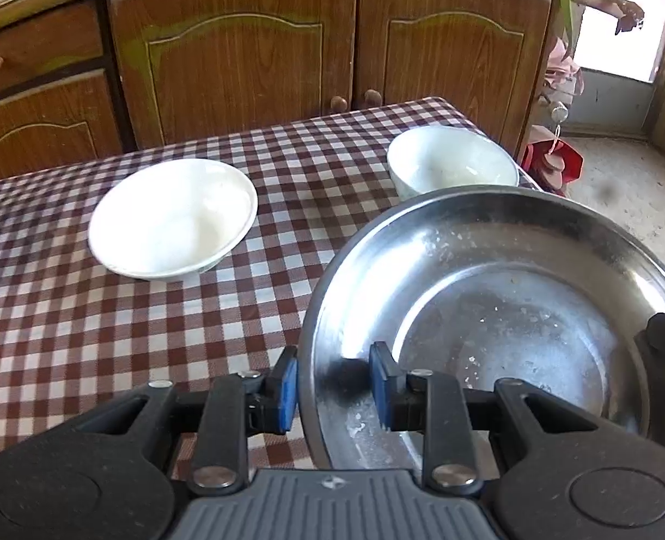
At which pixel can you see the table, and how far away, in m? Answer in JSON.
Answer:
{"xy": [66, 338], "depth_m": 0.291}

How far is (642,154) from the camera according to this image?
1513 mm

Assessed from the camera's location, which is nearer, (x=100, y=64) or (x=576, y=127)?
(x=100, y=64)

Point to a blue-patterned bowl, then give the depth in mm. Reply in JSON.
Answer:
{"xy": [453, 161], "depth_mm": 419}

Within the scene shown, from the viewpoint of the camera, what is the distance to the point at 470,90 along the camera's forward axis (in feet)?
2.182

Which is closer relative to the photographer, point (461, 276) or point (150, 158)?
point (461, 276)

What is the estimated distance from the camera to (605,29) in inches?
49.38

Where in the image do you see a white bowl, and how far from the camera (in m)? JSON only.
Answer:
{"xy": [172, 219], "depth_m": 0.374}

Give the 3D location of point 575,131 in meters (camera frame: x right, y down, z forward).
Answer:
(1.131, -0.640, 1.559)

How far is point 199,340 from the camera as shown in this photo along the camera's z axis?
0.992ft

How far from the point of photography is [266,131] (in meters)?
0.547

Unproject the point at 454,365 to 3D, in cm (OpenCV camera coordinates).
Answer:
(5.5, 4.3, 17.3)

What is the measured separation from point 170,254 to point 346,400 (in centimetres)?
26.7

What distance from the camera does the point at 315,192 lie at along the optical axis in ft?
1.418

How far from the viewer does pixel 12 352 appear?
0.901 ft

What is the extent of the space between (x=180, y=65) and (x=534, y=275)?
1.887 ft

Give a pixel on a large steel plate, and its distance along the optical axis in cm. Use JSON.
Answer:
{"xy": [502, 295], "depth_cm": 19.7}

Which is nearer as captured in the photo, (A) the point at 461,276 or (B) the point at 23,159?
(A) the point at 461,276

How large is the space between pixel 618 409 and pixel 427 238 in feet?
0.440

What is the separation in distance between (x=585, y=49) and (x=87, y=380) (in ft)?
6.463

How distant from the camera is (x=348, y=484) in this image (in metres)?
0.060
